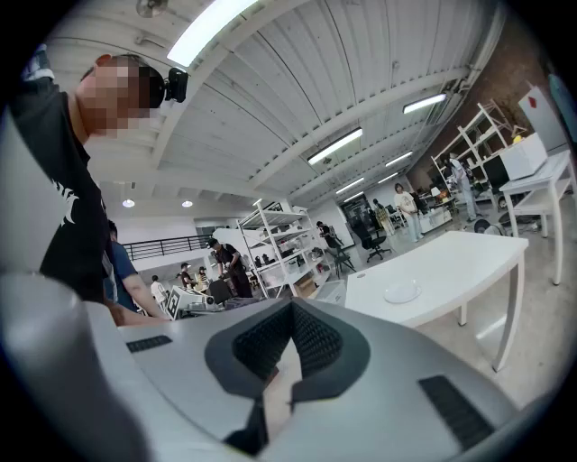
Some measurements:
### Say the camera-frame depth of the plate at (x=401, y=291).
46.8 cm or so.

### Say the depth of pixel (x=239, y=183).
282.1 cm or so.

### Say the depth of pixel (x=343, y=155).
358.0 cm or so.

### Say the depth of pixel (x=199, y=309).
23.3 cm or so.

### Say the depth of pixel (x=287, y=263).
224.4 cm or so.

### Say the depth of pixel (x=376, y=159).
451.8 cm or so.

